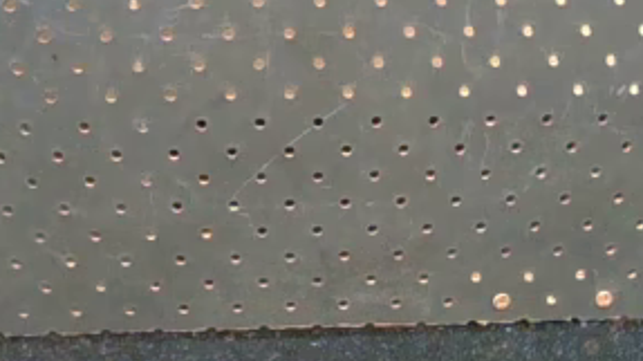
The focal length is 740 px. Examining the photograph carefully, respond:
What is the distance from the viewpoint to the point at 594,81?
13.11 inches

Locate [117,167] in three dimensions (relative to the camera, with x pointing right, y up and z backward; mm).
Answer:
(-92, 6, -327)

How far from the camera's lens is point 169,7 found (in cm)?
30.9

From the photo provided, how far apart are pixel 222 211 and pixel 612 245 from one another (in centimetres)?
18.7

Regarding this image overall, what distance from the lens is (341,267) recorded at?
0.351 metres

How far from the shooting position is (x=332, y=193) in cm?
33.9

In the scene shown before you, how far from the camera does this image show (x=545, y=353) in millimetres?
351

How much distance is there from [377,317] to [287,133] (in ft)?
0.337

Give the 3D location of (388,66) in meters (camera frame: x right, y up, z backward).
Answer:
(0.028, 0.049, -0.323)

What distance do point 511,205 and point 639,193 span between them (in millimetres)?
60

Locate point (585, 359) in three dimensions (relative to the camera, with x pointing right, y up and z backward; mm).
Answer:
(124, -85, -347)

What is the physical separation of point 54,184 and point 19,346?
0.275ft

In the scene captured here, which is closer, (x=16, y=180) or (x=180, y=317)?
(x=16, y=180)

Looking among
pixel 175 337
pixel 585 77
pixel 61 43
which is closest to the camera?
pixel 61 43

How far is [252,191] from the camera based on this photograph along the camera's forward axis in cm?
33.6

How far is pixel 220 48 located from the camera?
31.5 centimetres

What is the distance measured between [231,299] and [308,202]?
61 mm

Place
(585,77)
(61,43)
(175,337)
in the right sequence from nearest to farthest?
1. (61,43)
2. (585,77)
3. (175,337)

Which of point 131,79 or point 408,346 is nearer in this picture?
point 131,79

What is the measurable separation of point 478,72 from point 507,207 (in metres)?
0.065

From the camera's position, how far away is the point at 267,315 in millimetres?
355

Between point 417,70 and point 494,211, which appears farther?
point 494,211

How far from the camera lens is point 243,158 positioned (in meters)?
0.330
